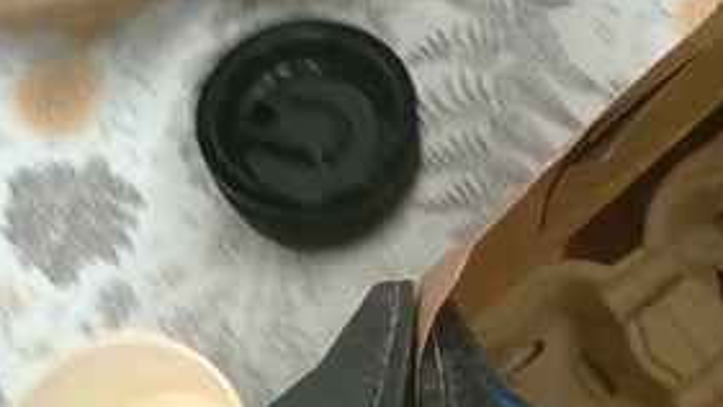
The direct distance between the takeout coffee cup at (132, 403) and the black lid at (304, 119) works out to 14 centimetres.
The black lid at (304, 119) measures 9 centimetres across.
